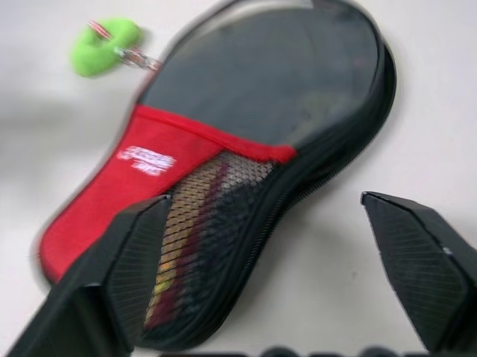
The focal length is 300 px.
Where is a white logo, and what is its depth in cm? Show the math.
Position in the image: (151, 163)
Opposite edges: (142, 171), (149, 150)
Size in pixels = sqrt((149 - 142)^2 + (171 - 150)^2) = 22 px
True size ≈ 1.4 cm
Depth = focal length * true size / size in pixels = 300 * 1.4 / 22 = 19.1 cm
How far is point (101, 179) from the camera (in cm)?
17.9
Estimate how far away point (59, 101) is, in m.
0.266
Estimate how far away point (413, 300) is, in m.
0.075
